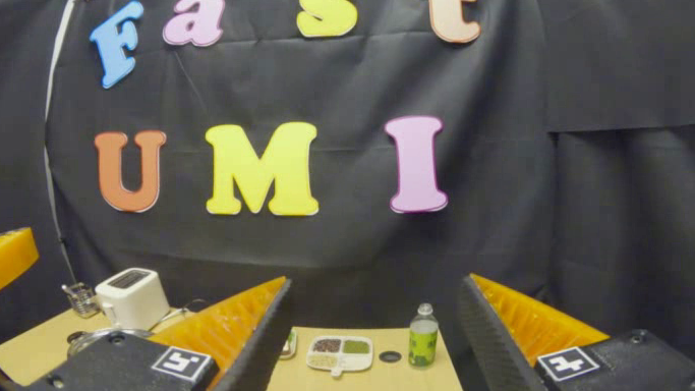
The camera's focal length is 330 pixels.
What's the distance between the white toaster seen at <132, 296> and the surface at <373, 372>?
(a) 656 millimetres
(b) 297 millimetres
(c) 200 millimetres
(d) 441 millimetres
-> a
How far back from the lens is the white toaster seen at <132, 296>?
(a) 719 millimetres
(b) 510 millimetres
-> a
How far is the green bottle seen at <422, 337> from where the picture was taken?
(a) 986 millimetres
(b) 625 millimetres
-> b
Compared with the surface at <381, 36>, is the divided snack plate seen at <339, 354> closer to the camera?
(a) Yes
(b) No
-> a
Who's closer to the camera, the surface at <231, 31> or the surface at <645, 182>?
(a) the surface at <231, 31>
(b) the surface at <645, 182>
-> b
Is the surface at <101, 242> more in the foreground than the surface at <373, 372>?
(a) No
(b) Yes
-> a
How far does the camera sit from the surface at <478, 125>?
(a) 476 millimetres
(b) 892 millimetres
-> b
